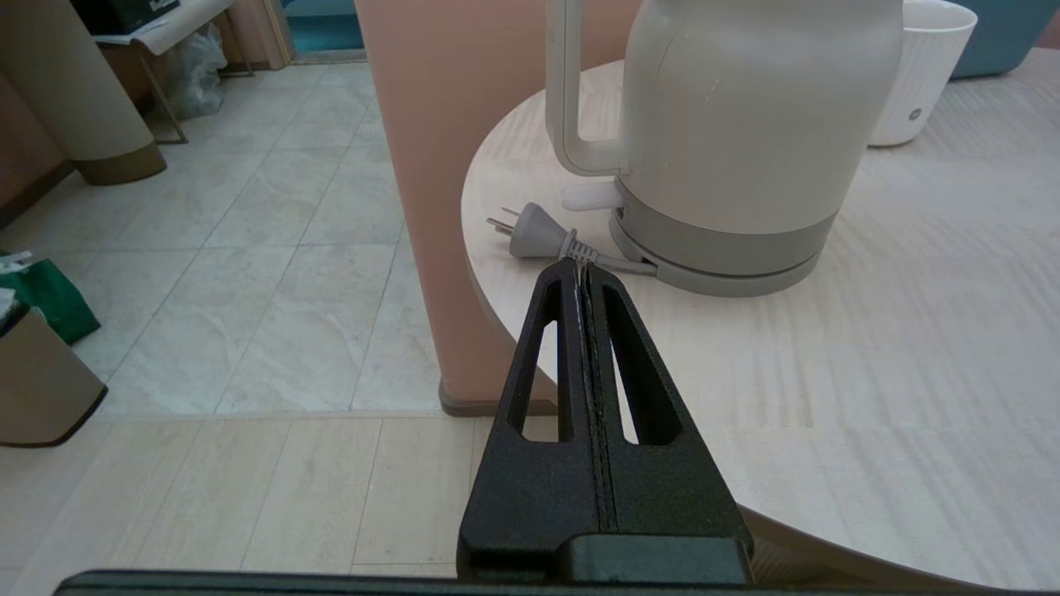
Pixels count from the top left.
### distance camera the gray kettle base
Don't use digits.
thirty-three centimetres

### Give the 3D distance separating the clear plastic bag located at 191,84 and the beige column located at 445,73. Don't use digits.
one hundred ninety-five centimetres

